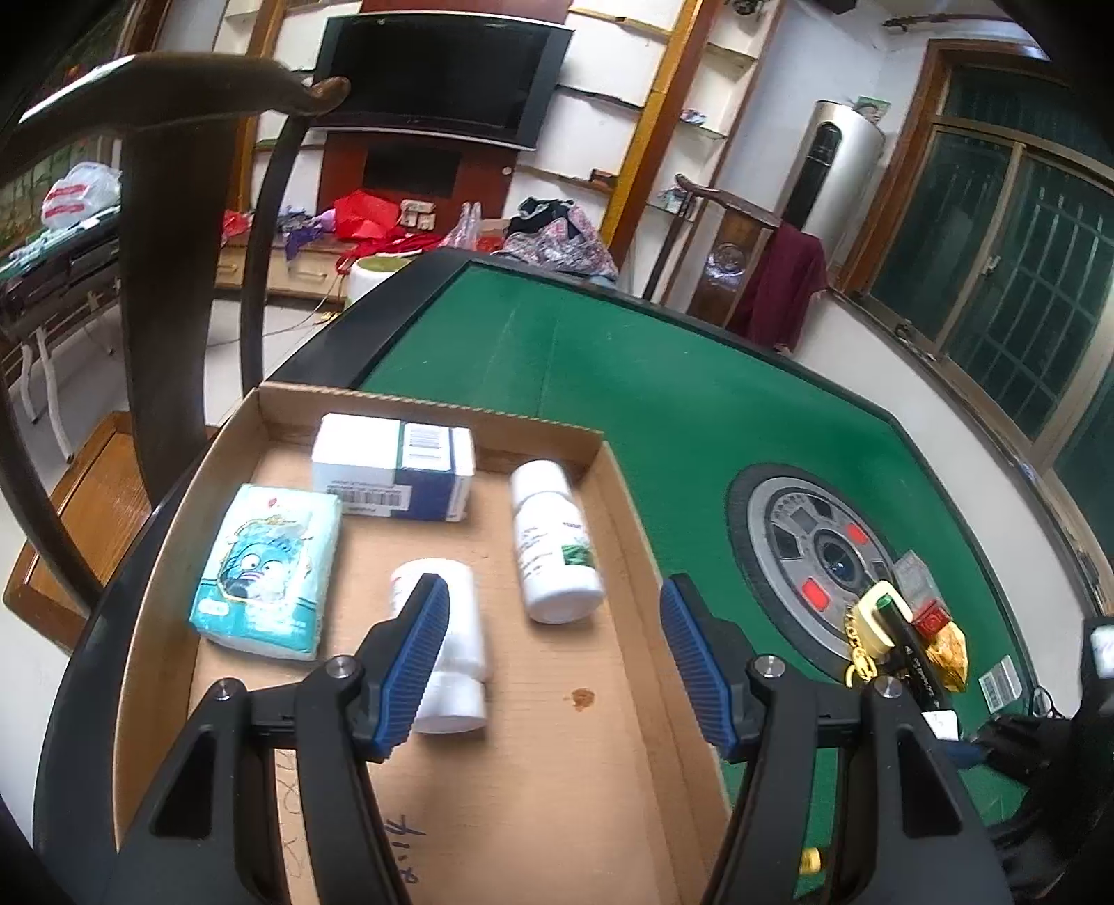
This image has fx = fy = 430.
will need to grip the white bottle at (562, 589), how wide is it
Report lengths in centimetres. The physical width of the white bottle at (562, 589) comes out to 3.2 centimetres.
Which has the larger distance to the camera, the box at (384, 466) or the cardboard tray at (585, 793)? As for the box at (384, 466) and the cardboard tray at (585, 793), the farther away is the box.
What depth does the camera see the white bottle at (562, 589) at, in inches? The camera is separated from the white bottle at (562, 589) by 6.7 inches.
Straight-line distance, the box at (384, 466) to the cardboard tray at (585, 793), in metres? The segment joining the box at (384, 466) and the cardboard tray at (585, 793) has a length of 0.160 metres.
